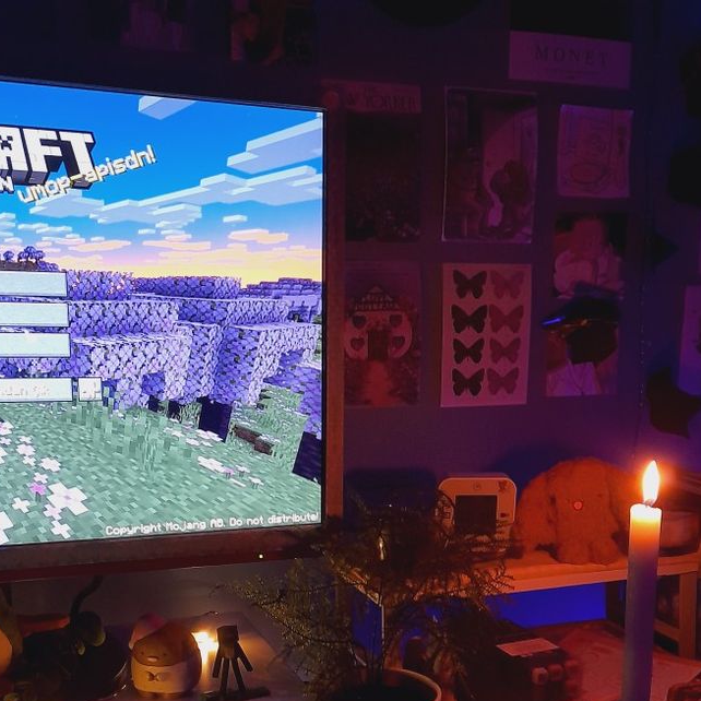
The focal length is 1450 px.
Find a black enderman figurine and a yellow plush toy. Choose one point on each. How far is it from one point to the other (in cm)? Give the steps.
Black enderman figurine: pixel (233, 660), depth ≈ 132.0 cm
Yellow plush toy: pixel (577, 512), depth ≈ 157.0 cm
Offset across the image ≈ 37.6 cm
Depth offset = 157.0 - 132.0 = 25.0 cm
Straight-line distance = sqrt(offset across the image^2 + depth offset^2) = sqrt(37.6^2 + 25.0^2) = 45.2 cm
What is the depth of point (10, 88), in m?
1.256
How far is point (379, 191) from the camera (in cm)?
153.0
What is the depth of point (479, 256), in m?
1.593
